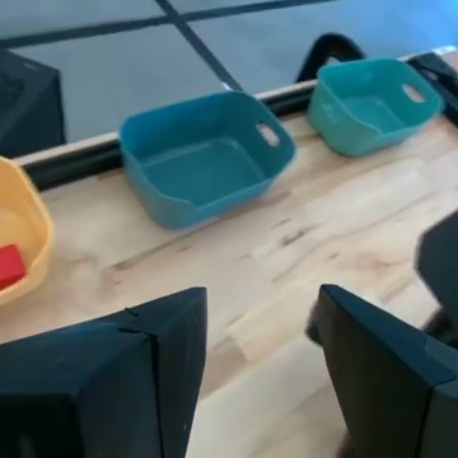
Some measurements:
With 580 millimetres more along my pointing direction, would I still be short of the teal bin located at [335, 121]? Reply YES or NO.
NO
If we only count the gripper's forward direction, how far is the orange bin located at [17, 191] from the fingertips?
21.8 centimetres
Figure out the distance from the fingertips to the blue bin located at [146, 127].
31.2 centimetres
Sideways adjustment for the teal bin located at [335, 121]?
right by 11.6 centimetres
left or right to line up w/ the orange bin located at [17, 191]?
left
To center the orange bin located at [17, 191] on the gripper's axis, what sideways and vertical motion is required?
left by 17.4 centimetres / down by 2.4 centimetres
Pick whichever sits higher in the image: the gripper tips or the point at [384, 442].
the gripper tips
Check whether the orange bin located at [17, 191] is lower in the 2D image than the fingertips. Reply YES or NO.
NO
